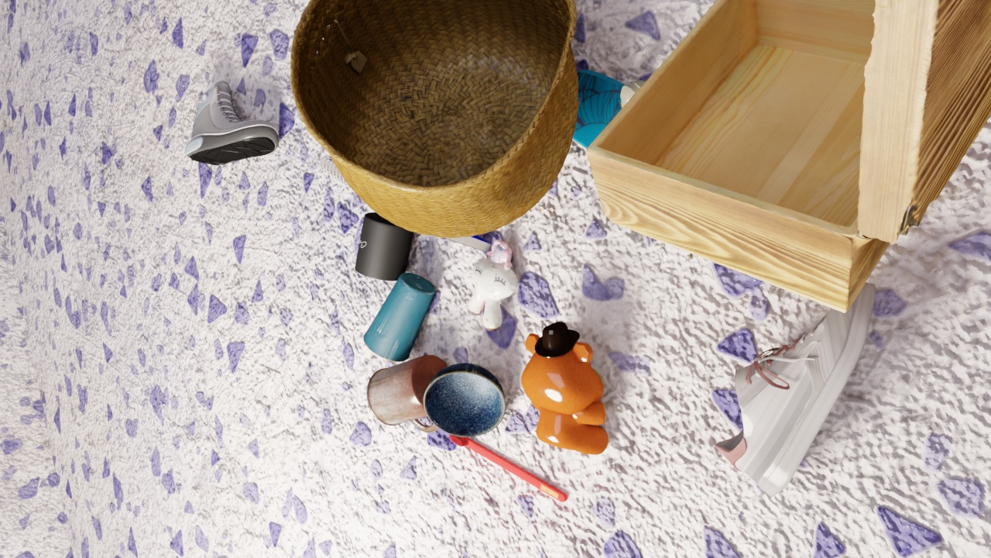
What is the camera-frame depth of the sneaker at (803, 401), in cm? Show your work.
Edge pixels: (873, 284), (758, 487)
Real size across the line of sight ≈ 23.0 cm
Size in pixels = √((873 - 758)² + (487 - 284)²) = 233 px
Focal length ≈ 710 px
Depth = focal length · real size / size in pixels = 710 · 23.0 / 233 = 70.1 cm
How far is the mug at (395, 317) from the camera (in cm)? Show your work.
Edge pixels: (421, 276), (380, 357)
Real size across the line of sight ≈ 13.7 cm
Size in pixels = √((421 - 380)² + (357 - 276)²) = 91 px
Depth = focal length · real size / size in pixels = 710 · 13.7 / 91 = 106.9 cm
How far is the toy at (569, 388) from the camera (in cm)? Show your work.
Edge pixels: (552, 323), (591, 454)
Real size across the line of sight ≈ 17.0 cm
Size in pixels = √((591 - 552)² + (454 - 323)²) = 137 px
Depth = focal length · real size / size in pixels = 710 · 17.0 / 137 = 88.1 cm
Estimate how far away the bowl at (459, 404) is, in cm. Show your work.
Edge pixels: (423, 400), (505, 400)
Real size across the line of sight ≈ 11.6 cm
Size in pixels = 505 - 423 = 82 px
Depth = focal length · real size / size in pixels = 710 · 11.6 / 82 = 100.4 cm
